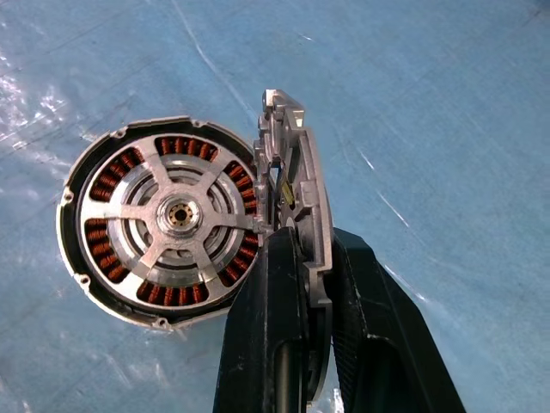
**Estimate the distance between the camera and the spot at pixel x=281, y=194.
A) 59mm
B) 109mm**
B

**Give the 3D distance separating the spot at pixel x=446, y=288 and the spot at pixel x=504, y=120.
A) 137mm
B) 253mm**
A

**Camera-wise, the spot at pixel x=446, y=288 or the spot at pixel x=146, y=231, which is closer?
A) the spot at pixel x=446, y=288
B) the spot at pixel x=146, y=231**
B

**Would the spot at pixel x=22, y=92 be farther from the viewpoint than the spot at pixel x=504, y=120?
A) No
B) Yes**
A

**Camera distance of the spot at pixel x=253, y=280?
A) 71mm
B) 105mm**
A

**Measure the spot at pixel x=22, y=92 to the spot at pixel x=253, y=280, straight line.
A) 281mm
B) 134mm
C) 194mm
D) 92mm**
C

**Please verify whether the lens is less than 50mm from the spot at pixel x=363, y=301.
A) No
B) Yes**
A

